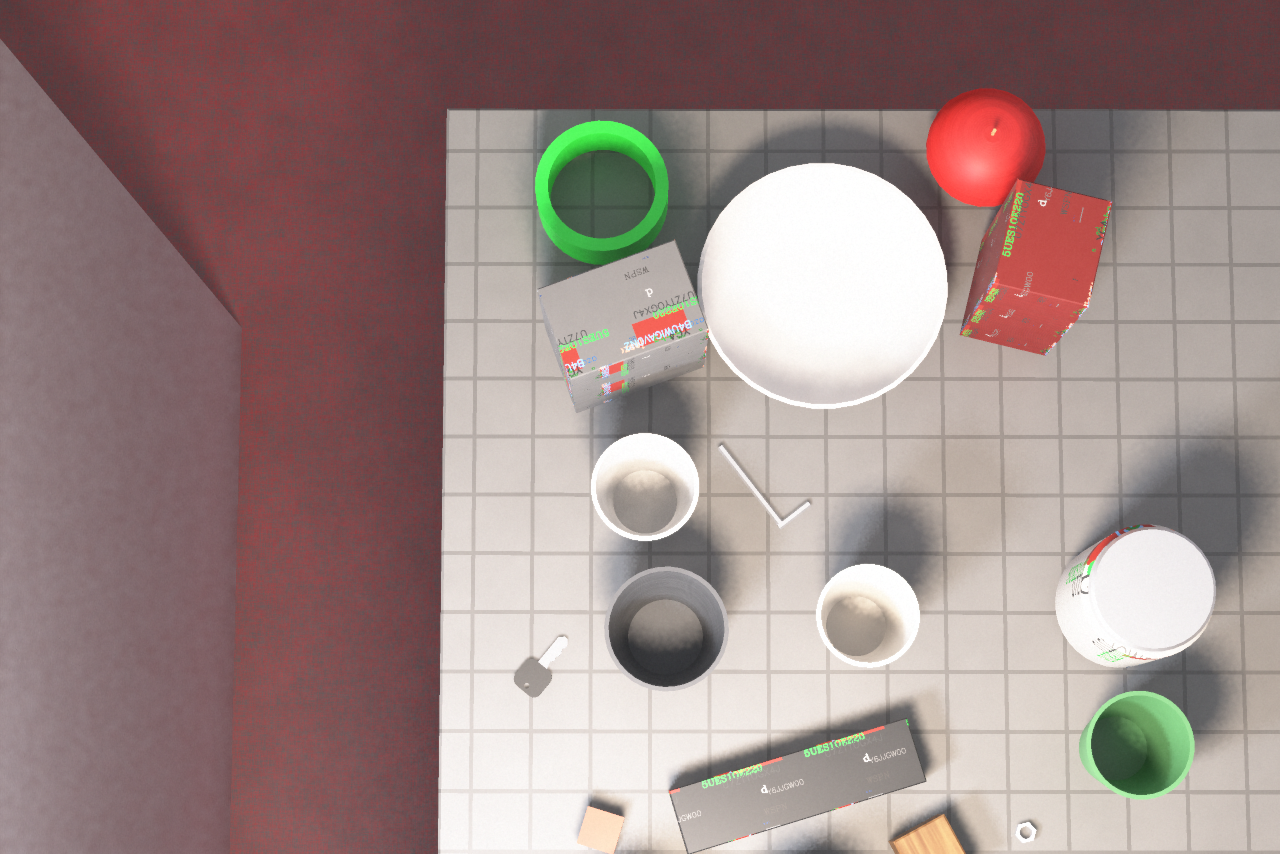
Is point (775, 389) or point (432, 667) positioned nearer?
point (775, 389)

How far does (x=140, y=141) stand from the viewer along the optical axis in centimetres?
288.1

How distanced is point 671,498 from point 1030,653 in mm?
275

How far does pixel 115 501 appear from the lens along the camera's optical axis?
217.3 centimetres

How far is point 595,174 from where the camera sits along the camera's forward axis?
1912mm

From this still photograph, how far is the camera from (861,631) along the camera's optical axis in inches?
73.24

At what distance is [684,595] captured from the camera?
1839mm

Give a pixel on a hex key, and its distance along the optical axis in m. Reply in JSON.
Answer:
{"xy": [759, 495], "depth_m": 1.874}

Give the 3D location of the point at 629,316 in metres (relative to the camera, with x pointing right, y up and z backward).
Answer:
(-0.007, 0.073, -1.745)

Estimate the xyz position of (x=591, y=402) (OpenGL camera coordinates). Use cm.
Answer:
(-3.4, 1.7, -186.3)

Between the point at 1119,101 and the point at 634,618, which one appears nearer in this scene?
the point at 634,618

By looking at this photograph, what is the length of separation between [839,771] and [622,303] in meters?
0.356

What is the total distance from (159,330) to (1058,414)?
87.6cm

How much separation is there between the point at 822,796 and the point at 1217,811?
280 mm

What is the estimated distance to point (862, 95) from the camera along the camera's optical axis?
288.7cm

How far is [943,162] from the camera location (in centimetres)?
185.2

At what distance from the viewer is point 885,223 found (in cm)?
188.4

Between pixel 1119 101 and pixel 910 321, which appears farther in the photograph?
pixel 1119 101
